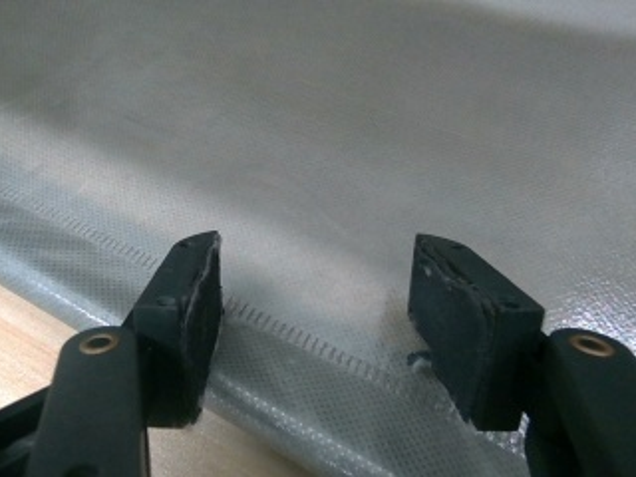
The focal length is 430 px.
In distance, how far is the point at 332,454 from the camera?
3.24 inches

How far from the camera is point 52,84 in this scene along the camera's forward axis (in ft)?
0.56

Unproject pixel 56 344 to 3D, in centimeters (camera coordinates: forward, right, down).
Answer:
(10.5, -6.8, 2.8)

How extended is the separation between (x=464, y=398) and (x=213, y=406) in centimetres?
4.8

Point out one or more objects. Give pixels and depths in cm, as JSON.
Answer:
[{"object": "cloth", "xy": [324, 348], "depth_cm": 9.6}]

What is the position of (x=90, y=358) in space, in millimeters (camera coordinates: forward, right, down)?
(58, -32, 17)

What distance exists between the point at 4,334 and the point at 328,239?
0.299 feet

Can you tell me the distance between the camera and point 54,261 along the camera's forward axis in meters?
0.11

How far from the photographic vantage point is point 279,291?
104 millimetres

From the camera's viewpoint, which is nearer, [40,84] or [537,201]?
[537,201]

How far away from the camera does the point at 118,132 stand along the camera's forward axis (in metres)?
0.16

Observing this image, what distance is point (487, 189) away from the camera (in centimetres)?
13.2

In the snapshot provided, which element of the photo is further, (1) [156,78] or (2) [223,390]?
(1) [156,78]

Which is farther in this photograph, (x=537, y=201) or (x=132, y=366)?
(x=537, y=201)

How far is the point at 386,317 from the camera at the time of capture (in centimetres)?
10.1

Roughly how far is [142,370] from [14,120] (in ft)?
0.49

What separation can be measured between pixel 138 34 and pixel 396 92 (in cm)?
12.1

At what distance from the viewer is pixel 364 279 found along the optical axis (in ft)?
0.35
